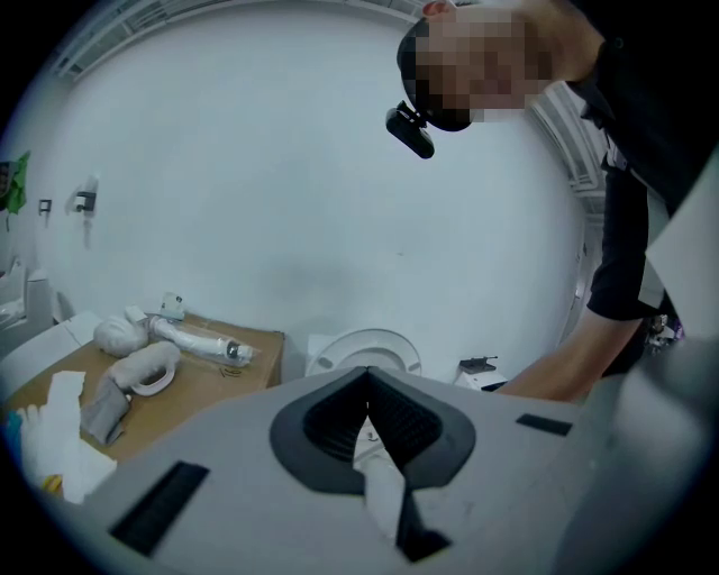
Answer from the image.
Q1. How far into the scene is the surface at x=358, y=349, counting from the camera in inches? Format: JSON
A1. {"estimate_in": 17}

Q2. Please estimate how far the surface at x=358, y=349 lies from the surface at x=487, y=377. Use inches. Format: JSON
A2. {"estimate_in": 33}

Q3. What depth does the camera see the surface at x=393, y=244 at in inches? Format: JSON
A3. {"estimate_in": 24}

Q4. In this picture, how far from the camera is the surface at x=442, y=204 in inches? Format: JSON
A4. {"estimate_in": 25}

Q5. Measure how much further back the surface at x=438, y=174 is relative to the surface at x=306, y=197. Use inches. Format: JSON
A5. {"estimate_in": 3}

